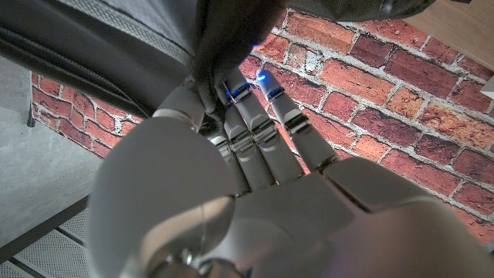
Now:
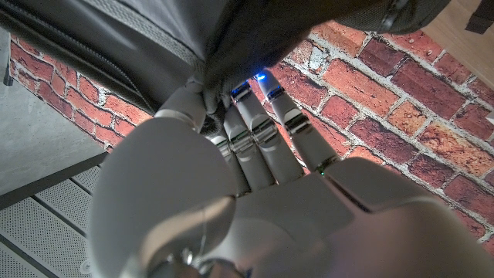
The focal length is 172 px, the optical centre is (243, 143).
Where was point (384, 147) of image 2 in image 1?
[388, 133]
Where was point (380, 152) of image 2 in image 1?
[384, 138]
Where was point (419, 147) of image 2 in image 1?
[421, 128]
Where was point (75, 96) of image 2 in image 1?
[93, 128]
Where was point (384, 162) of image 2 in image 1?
[389, 147]
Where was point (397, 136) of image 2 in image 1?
[398, 121]
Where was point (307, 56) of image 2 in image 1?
[303, 60]
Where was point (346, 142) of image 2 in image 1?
[351, 133]
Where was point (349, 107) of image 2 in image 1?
[348, 101]
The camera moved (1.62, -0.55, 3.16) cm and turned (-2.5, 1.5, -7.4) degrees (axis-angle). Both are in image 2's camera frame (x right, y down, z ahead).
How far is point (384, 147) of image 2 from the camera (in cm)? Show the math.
Match in image 1: (388, 133)
Lens distortion: small
Corrected for the turn = (388, 133) rotated by (2.5, -1.5, 7.4) degrees = (381, 144)
Disparity in x = 381 − 384 = -3 px, too small to triangulate
Depth by eye ≈ 47.3 cm
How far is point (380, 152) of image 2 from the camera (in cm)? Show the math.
Match in image 1: (384, 138)
Lens distortion: small
Corrected for the turn = (384, 138) rotated by (2.5, -1.5, 7.4) degrees = (377, 148)
Disparity in y = 148 − 152 = -4 px, too small to triangulate
Depth by eye ≈ 48.0 cm
